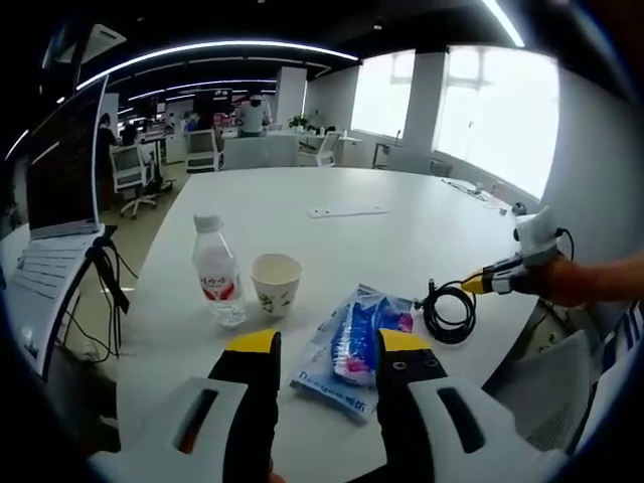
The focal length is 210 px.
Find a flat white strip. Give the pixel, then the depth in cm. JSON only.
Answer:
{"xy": [347, 212], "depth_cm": 66.4}

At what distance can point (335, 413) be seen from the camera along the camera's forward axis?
188 mm

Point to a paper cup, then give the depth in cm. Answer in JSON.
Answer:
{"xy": [276, 284], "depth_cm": 25.8}

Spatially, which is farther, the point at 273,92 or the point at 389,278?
the point at 273,92

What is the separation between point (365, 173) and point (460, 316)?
0.998m

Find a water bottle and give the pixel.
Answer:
(217, 271)

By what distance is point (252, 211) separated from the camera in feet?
1.946

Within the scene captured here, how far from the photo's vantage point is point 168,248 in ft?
1.297

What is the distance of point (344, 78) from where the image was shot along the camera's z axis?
4.169 m

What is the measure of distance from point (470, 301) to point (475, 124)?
2.788 m

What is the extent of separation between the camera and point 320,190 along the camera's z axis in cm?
81.5

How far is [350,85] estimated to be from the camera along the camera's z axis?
13.216 feet

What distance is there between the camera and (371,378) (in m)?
0.213

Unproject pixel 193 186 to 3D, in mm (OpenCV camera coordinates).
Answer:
(-562, -223, 740)

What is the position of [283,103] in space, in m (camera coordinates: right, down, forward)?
(-1.241, -3.766, 4.889)

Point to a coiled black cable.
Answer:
(449, 312)

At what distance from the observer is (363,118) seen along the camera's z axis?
3918 mm

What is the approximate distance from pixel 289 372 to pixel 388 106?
4180 mm

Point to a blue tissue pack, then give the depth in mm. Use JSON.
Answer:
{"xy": [354, 347], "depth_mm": 254}

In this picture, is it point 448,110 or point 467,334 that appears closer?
point 467,334

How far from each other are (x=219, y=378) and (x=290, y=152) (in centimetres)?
127.7

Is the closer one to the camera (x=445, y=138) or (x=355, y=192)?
(x=355, y=192)
